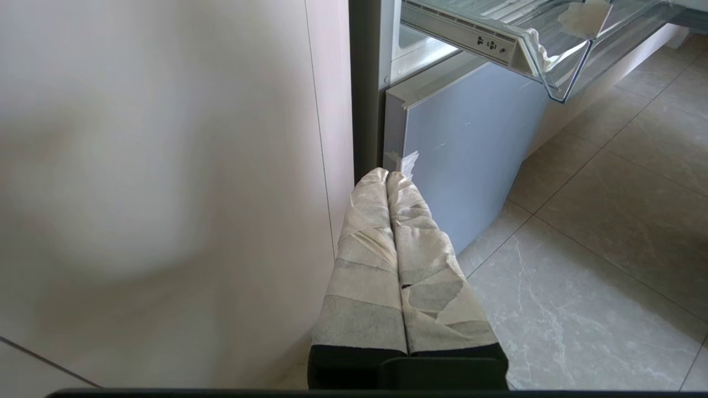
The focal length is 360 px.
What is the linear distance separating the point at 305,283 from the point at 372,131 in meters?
0.372

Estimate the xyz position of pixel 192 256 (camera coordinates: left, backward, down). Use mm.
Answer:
(229, -524, 81)

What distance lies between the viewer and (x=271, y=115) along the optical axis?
479 millimetres

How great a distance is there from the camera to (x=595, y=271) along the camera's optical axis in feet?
4.003

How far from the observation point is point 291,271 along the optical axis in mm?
731

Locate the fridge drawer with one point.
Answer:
[553, 49]

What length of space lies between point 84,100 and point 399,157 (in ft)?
1.404

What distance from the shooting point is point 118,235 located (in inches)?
16.75

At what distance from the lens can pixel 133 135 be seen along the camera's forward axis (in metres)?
0.372

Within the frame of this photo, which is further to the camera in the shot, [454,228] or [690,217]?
[690,217]

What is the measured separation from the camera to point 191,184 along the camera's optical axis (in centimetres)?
45.4

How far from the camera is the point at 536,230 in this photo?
52.29 inches

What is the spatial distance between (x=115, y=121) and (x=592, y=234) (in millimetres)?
1480

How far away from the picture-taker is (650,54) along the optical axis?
2071 millimetres

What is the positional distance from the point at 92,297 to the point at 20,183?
18.2 cm

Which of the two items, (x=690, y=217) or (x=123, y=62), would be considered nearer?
(x=123, y=62)

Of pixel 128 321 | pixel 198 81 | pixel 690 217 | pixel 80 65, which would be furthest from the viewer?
pixel 690 217

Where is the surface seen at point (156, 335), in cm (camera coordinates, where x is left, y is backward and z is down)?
(30.6, -56.9, 21.3)
